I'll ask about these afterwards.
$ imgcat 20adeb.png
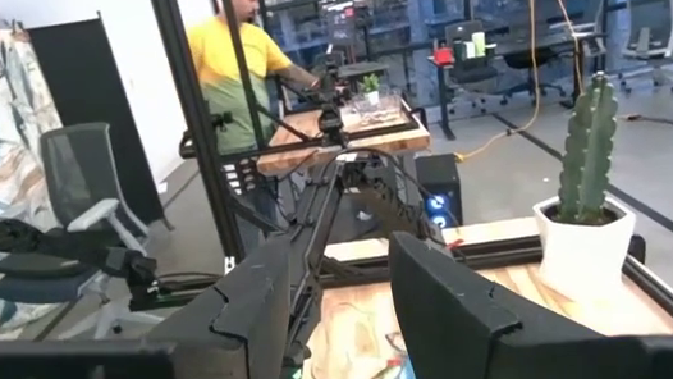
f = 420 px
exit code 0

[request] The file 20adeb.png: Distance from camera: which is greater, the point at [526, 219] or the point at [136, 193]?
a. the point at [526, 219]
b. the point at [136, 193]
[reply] b.
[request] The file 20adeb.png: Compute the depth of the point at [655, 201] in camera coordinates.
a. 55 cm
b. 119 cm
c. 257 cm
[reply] c.
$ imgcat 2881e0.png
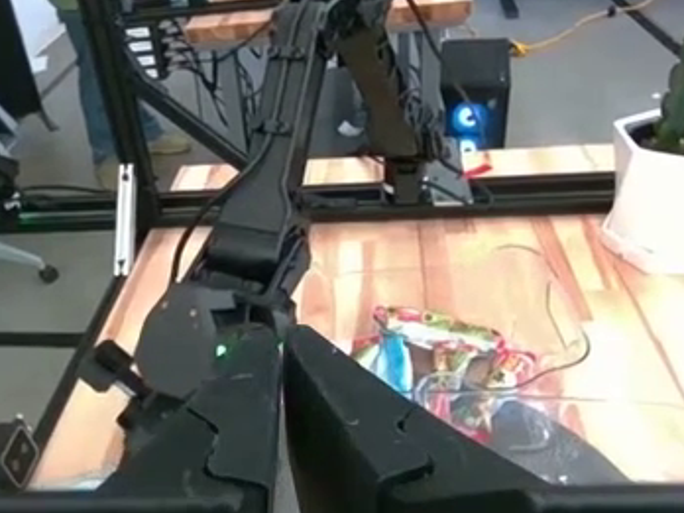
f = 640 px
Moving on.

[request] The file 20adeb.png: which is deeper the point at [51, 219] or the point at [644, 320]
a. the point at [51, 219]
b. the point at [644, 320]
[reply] a.
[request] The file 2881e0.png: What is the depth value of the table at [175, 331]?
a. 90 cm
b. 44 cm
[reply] b.
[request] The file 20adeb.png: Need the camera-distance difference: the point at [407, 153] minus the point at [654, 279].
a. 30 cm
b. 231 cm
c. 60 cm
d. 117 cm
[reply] d.
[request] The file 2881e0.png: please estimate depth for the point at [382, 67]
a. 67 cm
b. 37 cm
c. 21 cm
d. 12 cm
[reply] a.
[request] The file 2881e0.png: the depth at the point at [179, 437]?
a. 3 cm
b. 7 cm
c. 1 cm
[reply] b.
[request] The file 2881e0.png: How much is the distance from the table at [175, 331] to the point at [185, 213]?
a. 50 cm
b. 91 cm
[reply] a.
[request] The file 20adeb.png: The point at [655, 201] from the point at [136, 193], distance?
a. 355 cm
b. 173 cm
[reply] a.
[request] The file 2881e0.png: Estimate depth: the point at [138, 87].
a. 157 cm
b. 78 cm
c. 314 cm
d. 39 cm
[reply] b.
